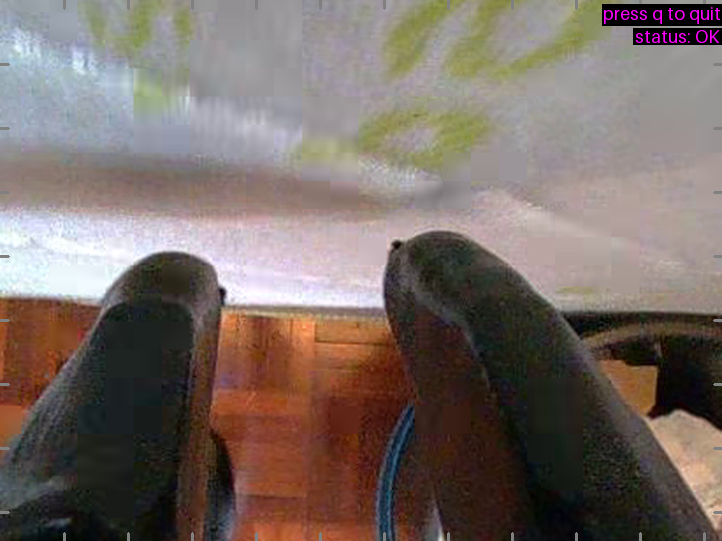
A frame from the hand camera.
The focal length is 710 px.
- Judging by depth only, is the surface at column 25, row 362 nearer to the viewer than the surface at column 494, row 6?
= No.
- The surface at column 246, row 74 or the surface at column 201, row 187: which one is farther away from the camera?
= surface at column 201, row 187
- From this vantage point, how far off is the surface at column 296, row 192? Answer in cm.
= 12.3
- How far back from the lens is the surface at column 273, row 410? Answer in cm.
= 68.0
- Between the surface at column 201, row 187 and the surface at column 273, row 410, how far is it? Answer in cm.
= 58.1
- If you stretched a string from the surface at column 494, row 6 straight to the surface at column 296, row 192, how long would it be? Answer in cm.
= 6.2
